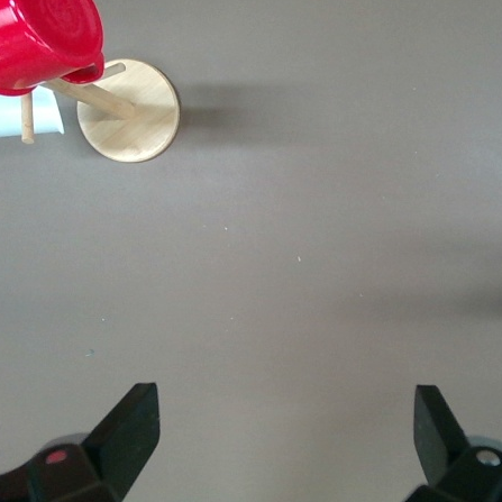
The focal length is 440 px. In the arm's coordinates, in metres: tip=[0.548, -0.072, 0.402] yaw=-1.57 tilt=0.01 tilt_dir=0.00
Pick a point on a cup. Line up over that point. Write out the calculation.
Cup: at (26, 28)
Where the gripper would land: (306, 268)
Error right in the picture ≈ -0.153 m
Error up in the picture ≈ 0.184 m
Picture right, in the arm's axes = (cos(yaw), sin(yaw)) = (cos(-1.57), sin(-1.57)) = (0.001, -1.000)
Picture up, in the arm's axes = (-sin(yaw), cos(yaw)) = (1.000, 0.001)
Move = error right * picture right + error up * picture up = -0.153 * (0.001, -1.000) + 0.184 * (1.000, 0.001) = (0.184, 0.153) m
New position = tip + move = (0.548, -0.072) + (0.184, 0.153) = (0.732, 0.081) m
Distance to move = sqrt(0.184^2 + 0.153^2) = 0.239 m
Already lined up (within 0.02 m)? 0.239 >= 0.02, so no
